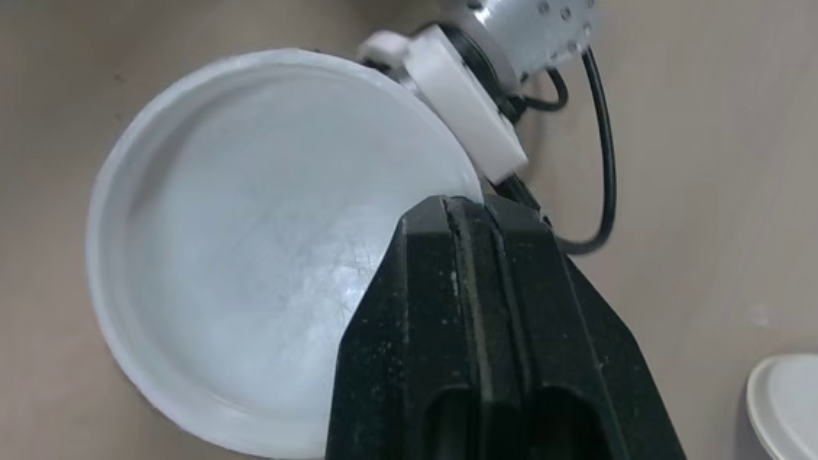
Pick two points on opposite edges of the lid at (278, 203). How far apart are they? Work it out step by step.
True size: about 6.6 cm
Opposite edges: (154, 404), (363, 68)
Size in pixels = sqrt((363 - 154)^2 + (404 - 68)^2) = 396 px
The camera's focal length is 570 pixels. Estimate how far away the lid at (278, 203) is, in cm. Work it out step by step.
Distance from the camera = focal length * true size / size in pixels = 570 * 6.6 / 396 = 9.5 cm
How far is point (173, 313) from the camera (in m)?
0.099
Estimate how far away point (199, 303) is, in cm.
10.1
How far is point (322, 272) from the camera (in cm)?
10.6
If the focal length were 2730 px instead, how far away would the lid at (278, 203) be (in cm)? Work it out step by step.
Distance from the camera = focal length * true size / size in pixels = 2730 * 6.6 / 396 = 45.5 cm
